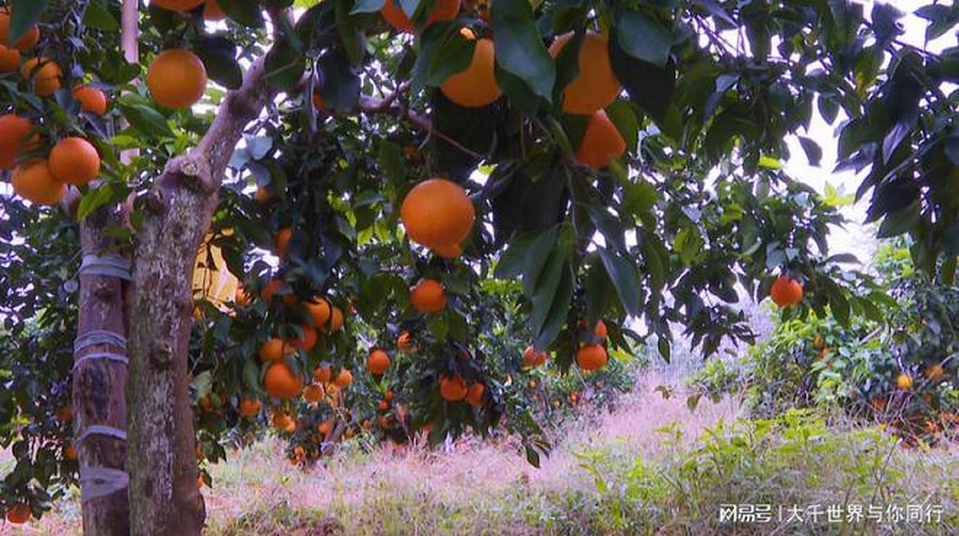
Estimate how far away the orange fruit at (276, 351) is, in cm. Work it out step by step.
Opposite edges: (259, 350), (293, 350)
Real size ≈ 7.8 cm
Size in pixels = 293 − 259 = 34 px
Focal length ≈ 730 px
Distance = focal length × real size ÷ size in pixels = 730 × 7.8 ÷ 34 = 167.5 cm
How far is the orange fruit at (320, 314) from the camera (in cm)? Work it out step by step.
Opposite edges: (320, 297), (320, 327)
Real size ≈ 7.2 cm
Size in pixels = 327 − 297 = 30 px
Distance = focal length × real size ÷ size in pixels = 730 × 7.2 ÷ 30 = 175.2 cm
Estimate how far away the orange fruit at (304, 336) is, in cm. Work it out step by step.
Opposite edges: (313, 327), (296, 349)
Real size ≈ 6.6 cm
Size in pixels = √((313 − 296)² + (349 − 327)²) = 28 px
Distance = focal length × real size ÷ size in pixels = 730 × 6.6 ÷ 28 = 172.1 cm
